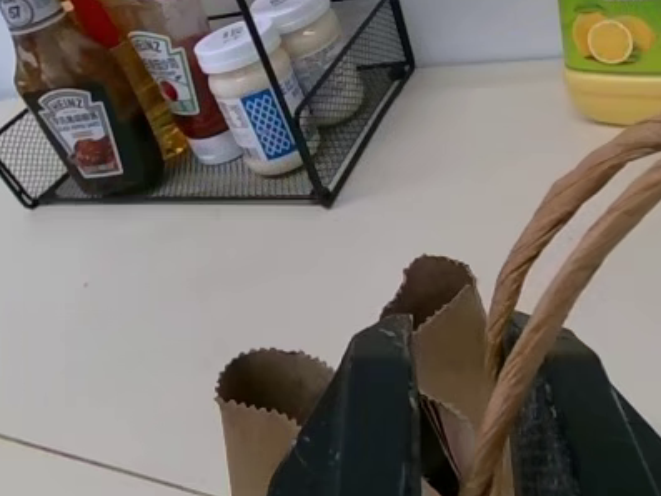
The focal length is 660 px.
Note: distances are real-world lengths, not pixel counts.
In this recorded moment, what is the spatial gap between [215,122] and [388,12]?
0.169m

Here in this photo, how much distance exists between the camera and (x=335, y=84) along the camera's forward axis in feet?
1.613

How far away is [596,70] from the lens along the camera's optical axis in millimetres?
407

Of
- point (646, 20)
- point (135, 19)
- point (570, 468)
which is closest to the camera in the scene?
point (570, 468)

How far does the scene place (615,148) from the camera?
67 mm

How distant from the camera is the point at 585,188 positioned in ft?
0.236

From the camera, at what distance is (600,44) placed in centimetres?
39.3

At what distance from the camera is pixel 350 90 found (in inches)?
19.88

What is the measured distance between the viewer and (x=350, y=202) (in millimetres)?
447

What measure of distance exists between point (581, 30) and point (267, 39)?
20.4 centimetres

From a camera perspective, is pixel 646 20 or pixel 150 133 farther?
pixel 150 133

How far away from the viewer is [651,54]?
378 millimetres

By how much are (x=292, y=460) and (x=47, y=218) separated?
1.812 feet

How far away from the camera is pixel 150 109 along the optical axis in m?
0.537

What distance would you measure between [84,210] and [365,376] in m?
0.528

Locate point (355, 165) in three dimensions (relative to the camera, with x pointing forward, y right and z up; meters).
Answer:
(0.482, 0.019, 0.060)

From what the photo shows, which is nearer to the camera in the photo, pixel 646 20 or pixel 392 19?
pixel 646 20

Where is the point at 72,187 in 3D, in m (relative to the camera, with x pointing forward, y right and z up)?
(0.595, -0.225, 0.053)

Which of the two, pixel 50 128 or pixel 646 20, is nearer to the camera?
pixel 646 20

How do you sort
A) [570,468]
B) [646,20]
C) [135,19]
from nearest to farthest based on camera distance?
[570,468]
[646,20]
[135,19]

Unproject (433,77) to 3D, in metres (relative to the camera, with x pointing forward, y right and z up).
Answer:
(0.554, 0.088, 0.144)

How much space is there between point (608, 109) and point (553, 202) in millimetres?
387

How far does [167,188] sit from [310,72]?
152 millimetres
